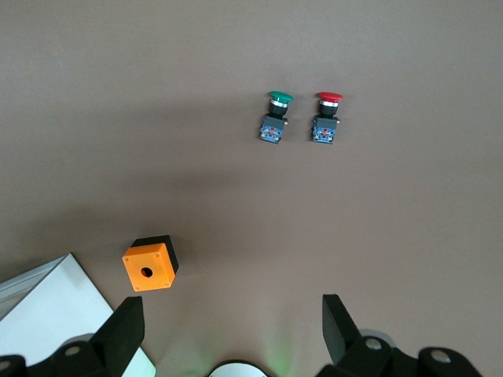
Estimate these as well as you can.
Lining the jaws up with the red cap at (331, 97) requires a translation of 14 cm to the right and 17 cm up.
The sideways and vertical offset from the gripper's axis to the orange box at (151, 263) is 17 cm to the left and 12 cm down.
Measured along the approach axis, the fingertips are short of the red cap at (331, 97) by 33 cm.
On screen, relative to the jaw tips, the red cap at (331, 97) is higher.
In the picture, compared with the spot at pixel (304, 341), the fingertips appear higher.
